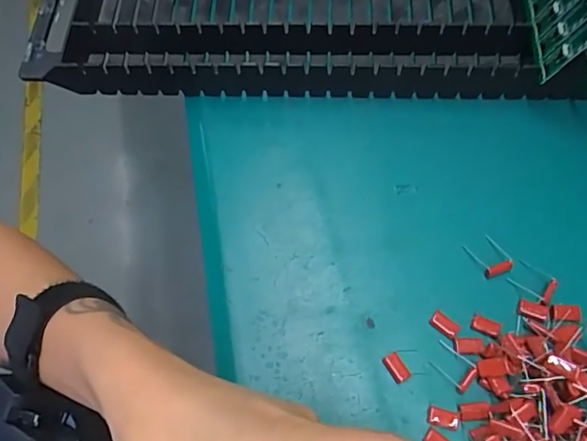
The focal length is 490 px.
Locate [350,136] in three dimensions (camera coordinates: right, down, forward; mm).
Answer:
(39, -58, 340)

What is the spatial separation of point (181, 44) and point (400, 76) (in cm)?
15.8

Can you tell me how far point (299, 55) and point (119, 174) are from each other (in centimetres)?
99.3

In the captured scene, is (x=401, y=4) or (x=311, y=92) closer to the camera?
(x=311, y=92)

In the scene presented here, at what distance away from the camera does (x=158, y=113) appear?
1113 mm

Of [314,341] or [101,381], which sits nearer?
[101,381]

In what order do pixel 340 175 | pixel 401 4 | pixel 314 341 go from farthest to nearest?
pixel 401 4, pixel 340 175, pixel 314 341

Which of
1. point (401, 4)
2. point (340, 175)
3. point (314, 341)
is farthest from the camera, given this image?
point (401, 4)

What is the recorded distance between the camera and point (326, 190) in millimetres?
322

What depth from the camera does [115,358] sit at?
24.0 cm

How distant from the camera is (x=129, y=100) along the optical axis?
111.6 cm

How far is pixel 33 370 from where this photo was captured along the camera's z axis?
27.0cm

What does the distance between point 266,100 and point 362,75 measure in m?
0.07

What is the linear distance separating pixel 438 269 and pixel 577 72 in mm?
166

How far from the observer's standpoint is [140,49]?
36.0 cm

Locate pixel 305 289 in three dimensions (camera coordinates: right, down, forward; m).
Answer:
(0.007, 0.042, 0.299)

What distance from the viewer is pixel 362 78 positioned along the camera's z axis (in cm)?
33.2

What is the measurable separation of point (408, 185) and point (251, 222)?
0.346 feet

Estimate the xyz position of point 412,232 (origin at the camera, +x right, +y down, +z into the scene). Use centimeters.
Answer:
(7.5, 0.7, 31.1)

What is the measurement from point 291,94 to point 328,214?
96 mm

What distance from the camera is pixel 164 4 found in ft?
1.28

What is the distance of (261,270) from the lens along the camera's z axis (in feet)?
0.99

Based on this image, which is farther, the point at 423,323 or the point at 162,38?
the point at 162,38
